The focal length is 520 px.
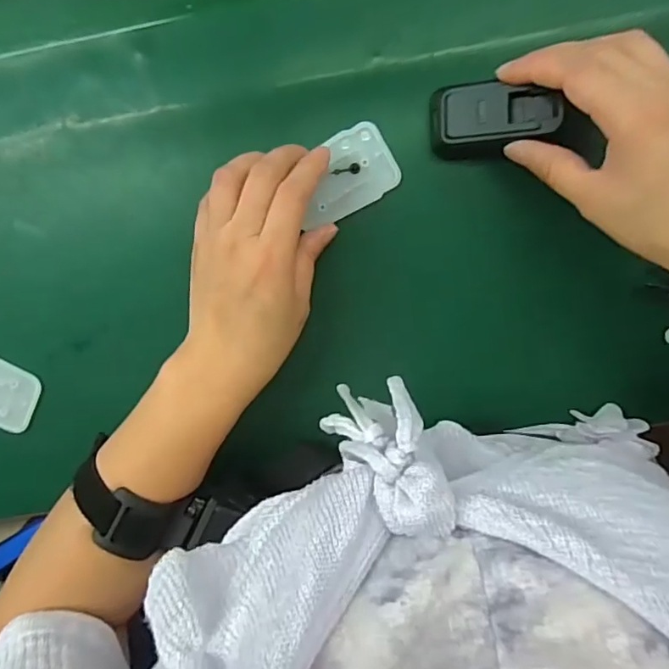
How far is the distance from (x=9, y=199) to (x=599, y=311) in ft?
1.224

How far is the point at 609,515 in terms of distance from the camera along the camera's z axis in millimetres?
198

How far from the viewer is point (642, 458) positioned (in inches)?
13.00

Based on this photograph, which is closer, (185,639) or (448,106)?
(185,639)

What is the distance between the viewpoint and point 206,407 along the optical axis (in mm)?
271

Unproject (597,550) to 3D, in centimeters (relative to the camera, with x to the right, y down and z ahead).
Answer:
(8.3, 6.8, 18.0)

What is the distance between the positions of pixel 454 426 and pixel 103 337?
0.226 metres

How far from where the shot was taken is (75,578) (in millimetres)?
276

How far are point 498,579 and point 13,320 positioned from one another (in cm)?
31.4

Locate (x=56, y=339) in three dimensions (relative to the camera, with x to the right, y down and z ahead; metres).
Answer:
(-0.183, 0.003, 0.331)

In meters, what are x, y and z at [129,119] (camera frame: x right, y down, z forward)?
(-0.127, -0.133, 0.305)

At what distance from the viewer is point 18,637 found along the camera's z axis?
10.09 inches

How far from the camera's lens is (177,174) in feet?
1.046

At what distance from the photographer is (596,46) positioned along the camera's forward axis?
25.9cm

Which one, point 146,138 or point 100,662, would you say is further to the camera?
point 146,138

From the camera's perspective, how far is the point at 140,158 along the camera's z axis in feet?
1.026

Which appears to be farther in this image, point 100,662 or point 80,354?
point 80,354

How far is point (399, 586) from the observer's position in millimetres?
187

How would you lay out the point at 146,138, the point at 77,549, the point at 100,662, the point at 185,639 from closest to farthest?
the point at 185,639 < the point at 100,662 < the point at 77,549 < the point at 146,138

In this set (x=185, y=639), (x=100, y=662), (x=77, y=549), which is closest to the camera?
(x=185, y=639)

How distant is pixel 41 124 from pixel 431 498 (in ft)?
1.001

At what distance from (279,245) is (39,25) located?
0.755 feet

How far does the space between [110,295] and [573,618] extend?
29.2 cm
